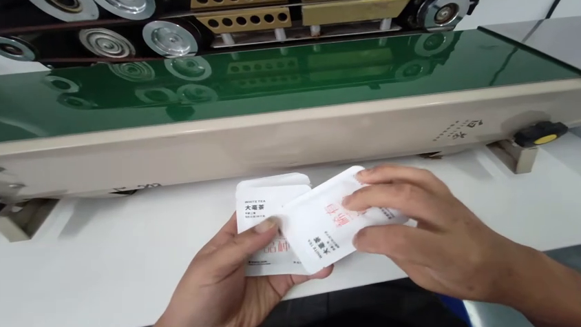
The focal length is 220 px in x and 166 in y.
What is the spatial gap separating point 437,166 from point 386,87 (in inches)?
7.07

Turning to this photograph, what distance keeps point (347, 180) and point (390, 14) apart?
0.234 m

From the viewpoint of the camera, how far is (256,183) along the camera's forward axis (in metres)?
0.206

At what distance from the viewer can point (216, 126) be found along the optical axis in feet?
0.575

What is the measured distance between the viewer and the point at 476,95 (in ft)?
0.489

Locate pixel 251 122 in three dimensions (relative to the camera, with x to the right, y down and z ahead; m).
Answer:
(-0.030, -0.042, 0.170)

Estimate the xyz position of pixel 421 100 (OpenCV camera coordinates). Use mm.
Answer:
(102, -64, 154)

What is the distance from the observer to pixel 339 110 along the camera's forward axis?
0.161 meters

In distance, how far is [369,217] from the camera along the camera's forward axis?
16.1cm

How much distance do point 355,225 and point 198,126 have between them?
155 millimetres

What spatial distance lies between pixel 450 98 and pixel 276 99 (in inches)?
10.25

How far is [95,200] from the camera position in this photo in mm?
313

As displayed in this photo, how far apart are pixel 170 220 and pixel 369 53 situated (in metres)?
0.377

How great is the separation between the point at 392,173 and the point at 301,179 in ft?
0.258

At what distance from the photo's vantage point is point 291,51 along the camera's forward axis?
0.247m

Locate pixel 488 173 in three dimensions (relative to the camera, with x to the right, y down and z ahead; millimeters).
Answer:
(246, 19, 249)

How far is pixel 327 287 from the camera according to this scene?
20.6 cm

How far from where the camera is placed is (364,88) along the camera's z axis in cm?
32.7

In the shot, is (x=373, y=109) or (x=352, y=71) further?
(x=352, y=71)
